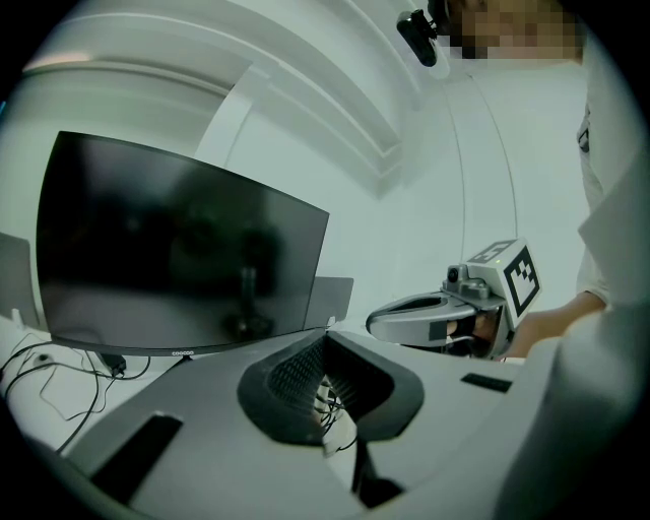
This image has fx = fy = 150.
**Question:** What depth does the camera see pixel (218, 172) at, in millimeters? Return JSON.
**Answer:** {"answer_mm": 205}

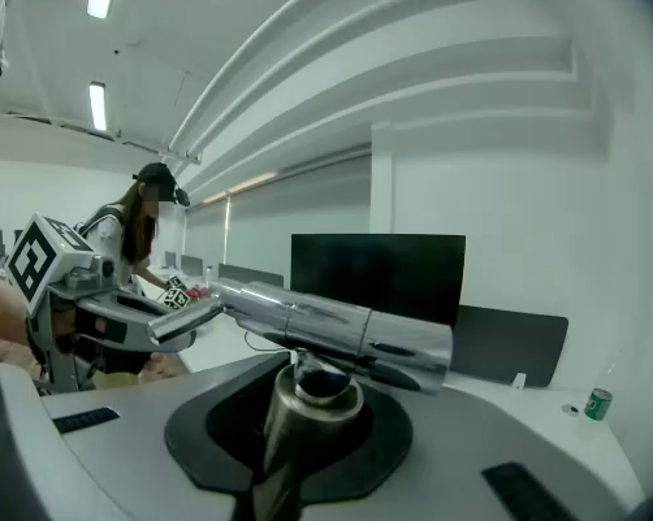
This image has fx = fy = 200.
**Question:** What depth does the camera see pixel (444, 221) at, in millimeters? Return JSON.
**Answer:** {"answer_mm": 689}

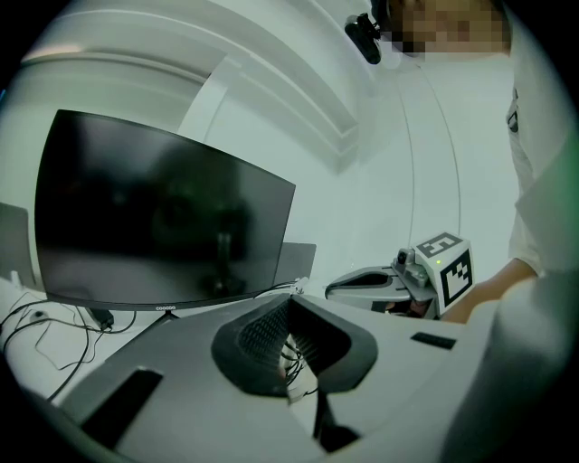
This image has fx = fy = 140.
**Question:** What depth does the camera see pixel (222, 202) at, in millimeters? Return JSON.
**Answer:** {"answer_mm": 268}

